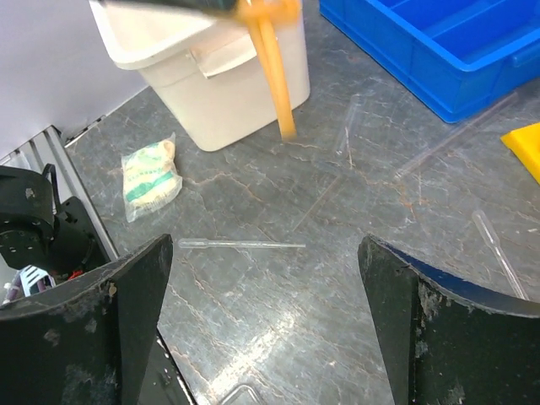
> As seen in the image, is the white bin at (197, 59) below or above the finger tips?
above
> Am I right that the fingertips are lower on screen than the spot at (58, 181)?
yes
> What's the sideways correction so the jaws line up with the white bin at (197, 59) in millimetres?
67 mm left
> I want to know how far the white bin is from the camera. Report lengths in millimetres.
336 mm
